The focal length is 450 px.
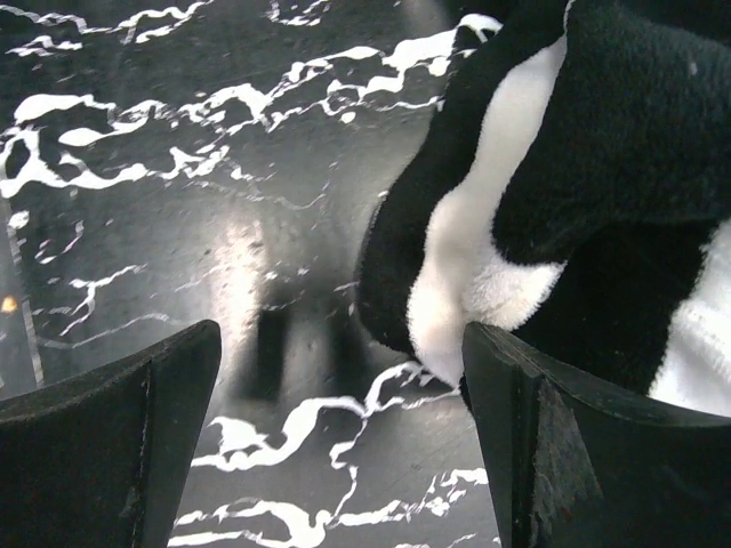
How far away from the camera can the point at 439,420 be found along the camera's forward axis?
0.19 meters

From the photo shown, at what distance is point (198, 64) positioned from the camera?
0.18 m

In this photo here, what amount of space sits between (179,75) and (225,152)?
1.43 inches

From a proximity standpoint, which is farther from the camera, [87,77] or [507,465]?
[87,77]

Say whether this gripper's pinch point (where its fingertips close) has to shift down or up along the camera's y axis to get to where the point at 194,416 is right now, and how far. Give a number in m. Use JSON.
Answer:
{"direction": "down", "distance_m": 0.022}

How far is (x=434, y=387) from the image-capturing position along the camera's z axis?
19.1 cm

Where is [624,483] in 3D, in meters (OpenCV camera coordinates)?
(0.037, 0.029, 0.064)

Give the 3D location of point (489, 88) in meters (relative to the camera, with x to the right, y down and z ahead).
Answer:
(0.047, -0.072, 0.170)

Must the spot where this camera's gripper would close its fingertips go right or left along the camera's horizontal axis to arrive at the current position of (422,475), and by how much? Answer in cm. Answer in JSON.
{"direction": "right", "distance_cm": 3.2}

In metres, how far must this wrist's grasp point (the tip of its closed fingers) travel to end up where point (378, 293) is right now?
0.04

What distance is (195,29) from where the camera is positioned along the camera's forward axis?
18.2 cm

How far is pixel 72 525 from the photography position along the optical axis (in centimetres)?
7.3

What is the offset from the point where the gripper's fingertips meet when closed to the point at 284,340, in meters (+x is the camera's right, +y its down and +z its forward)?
(-0.026, 0.009, 0.039)

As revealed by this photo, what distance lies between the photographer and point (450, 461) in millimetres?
193

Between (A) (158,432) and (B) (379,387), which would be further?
(B) (379,387)

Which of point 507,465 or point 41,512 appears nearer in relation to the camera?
point 41,512

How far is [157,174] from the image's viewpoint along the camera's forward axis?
184mm

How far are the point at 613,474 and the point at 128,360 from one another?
0.10 m

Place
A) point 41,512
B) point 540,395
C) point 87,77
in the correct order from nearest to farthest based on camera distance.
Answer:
point 41,512
point 540,395
point 87,77

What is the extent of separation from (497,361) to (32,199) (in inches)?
7.56

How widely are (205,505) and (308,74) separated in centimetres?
18.7

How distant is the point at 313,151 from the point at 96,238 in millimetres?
97

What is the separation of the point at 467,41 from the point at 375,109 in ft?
0.16

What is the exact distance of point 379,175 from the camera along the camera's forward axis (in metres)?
0.19

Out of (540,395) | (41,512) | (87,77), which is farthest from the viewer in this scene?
(87,77)

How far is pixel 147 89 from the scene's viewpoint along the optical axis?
7.18 inches

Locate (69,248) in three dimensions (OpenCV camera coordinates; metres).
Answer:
(-0.123, -0.012, 0.185)
